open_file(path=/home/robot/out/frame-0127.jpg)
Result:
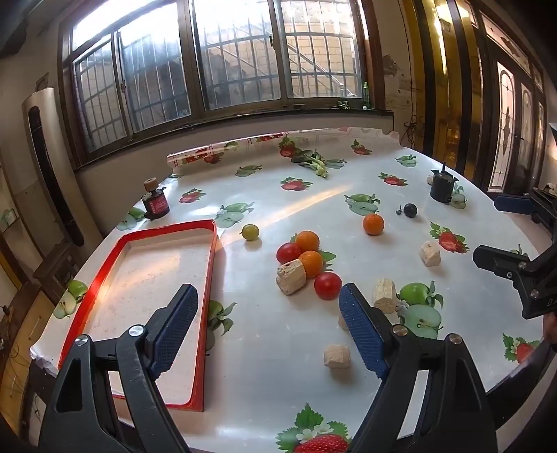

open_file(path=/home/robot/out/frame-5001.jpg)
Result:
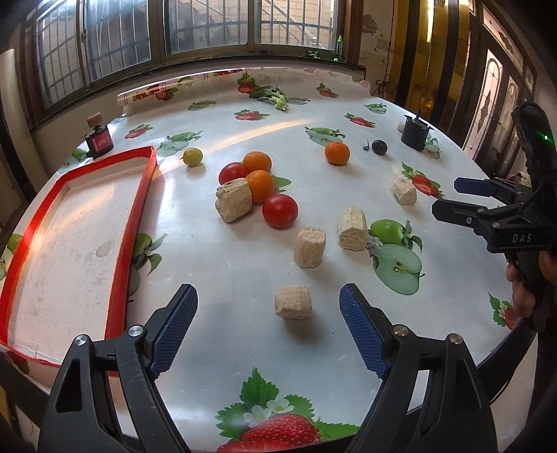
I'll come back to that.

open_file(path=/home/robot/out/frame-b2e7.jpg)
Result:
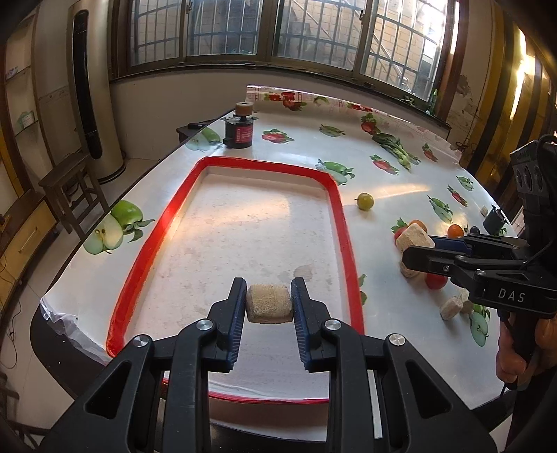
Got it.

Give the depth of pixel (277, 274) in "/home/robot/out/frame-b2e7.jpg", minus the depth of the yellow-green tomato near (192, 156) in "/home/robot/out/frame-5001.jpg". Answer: -0.051 m.
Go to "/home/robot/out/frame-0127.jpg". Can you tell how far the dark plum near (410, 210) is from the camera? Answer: 0.338 m.
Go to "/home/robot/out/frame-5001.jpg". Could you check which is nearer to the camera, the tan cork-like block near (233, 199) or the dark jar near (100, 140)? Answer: The tan cork-like block.
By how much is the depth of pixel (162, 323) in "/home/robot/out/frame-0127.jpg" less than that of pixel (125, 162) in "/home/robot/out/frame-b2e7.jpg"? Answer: 1.667 m.
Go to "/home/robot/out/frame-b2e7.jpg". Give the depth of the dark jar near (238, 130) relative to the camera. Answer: 0.384 m.
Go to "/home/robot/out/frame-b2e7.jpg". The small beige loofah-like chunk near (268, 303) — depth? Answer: 0.108 m.
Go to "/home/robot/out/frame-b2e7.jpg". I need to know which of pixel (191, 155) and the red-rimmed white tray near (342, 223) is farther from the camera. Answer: Pixel (191, 155).
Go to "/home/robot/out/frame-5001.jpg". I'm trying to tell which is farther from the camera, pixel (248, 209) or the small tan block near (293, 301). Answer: Pixel (248, 209).
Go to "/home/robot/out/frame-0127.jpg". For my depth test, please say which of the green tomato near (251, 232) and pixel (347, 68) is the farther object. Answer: Pixel (347, 68).
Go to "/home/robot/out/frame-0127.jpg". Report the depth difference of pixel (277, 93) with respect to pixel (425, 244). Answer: 1.114 m.
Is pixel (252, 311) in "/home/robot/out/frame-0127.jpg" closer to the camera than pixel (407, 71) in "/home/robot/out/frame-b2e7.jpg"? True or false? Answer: True.
